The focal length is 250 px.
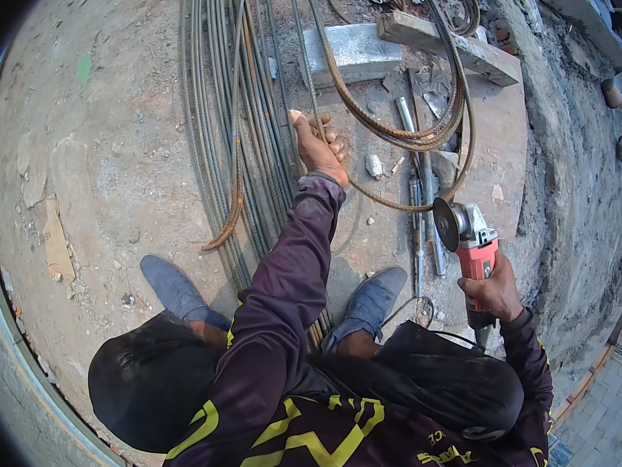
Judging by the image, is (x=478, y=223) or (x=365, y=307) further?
(x=365, y=307)

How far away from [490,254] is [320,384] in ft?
1.139

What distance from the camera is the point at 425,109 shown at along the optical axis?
1.686ft

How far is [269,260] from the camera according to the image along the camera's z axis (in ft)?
1.025

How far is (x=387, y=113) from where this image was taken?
506 millimetres

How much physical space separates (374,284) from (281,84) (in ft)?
1.611

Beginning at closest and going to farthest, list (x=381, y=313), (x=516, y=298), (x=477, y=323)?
1. (x=516, y=298)
2. (x=477, y=323)
3. (x=381, y=313)

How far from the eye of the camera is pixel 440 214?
33.4 centimetres

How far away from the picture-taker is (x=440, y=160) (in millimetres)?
515

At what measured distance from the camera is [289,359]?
0.909ft

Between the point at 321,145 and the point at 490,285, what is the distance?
1.067ft

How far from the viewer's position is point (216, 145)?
467 mm

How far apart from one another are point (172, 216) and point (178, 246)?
0.068 m

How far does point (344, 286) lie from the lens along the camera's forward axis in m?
0.588

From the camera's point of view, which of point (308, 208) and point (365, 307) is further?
point (365, 307)

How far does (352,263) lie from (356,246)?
41 millimetres

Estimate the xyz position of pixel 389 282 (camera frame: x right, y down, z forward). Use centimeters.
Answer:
(18.3, 11.4, 55.2)

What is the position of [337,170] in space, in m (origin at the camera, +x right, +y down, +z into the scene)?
(0.038, -0.093, 0.358)

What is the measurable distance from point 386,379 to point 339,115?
1.685 feet

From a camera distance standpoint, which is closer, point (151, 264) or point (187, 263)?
point (151, 264)

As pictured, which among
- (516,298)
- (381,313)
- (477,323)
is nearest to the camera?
(516,298)

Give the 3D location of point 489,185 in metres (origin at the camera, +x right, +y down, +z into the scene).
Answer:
(0.438, -0.122, 0.489)

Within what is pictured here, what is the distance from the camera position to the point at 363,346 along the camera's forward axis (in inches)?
19.06
